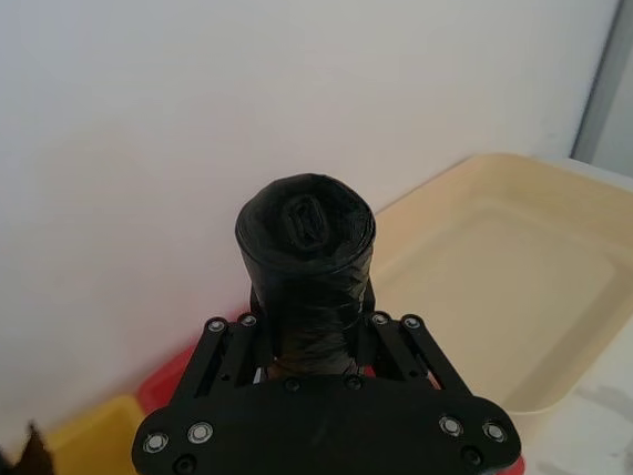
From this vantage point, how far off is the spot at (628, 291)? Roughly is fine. The z-distance from the camera to the spot at (628, 291) is 49 centimeters.
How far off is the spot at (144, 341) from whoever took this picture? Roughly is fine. The range from the camera to the spot at (144, 341) is 36 centimeters.
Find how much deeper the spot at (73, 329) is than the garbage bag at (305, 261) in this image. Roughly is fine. The spot at (73, 329) sits deeper in the scene than the garbage bag at (305, 261), by 19 centimeters.
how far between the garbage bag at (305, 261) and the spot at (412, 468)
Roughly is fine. The estimated distance from the spot at (412, 468) to the garbage bag at (305, 261) is 6 centimeters.
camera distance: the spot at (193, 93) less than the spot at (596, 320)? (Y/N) Y
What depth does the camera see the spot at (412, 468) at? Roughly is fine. In this image, the depth of the spot at (412, 468) is roughly 10 centimeters.
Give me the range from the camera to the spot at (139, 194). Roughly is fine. The spot at (139, 194) lies at roughly 30 centimeters from the camera.
